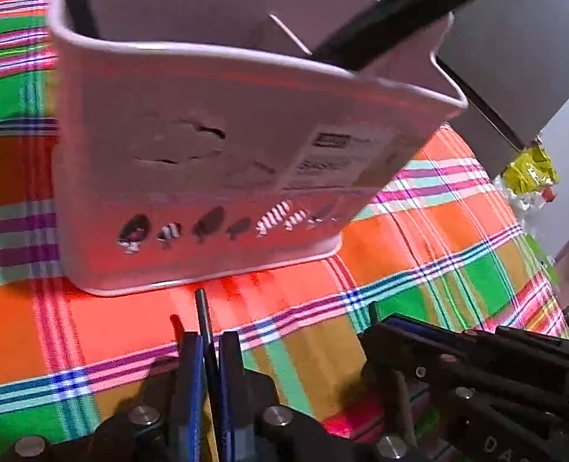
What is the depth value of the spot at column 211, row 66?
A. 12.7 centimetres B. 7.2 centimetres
B
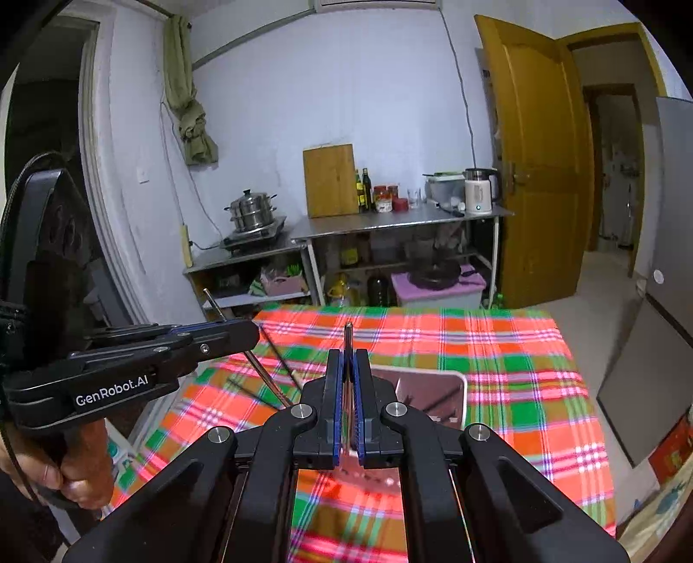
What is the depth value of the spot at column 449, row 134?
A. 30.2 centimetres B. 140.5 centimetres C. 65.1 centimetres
B
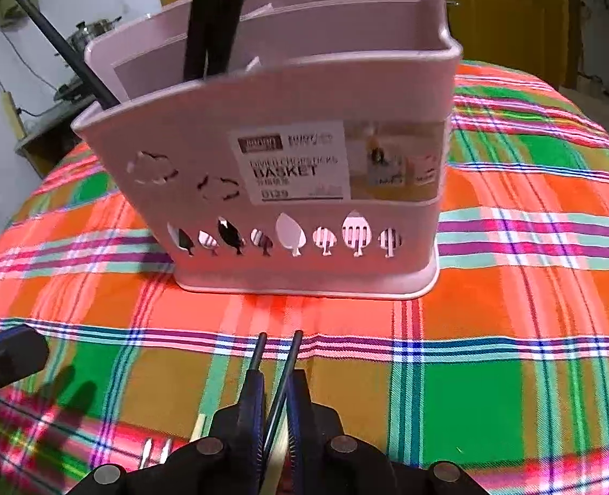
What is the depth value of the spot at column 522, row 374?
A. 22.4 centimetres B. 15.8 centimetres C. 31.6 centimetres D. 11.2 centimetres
D
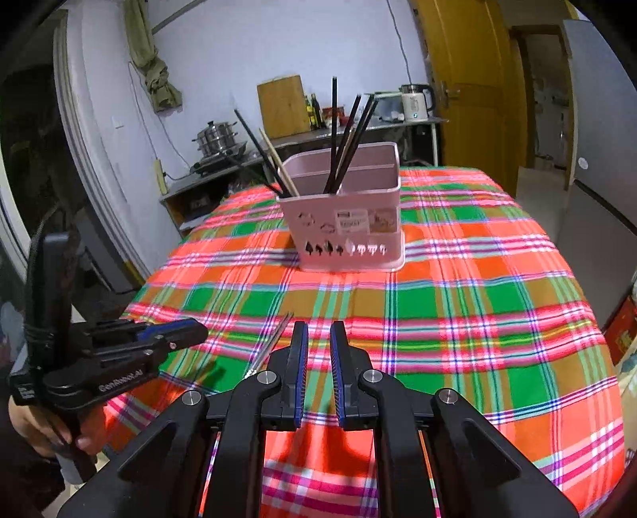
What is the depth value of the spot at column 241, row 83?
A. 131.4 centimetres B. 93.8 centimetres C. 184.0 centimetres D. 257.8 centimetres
A
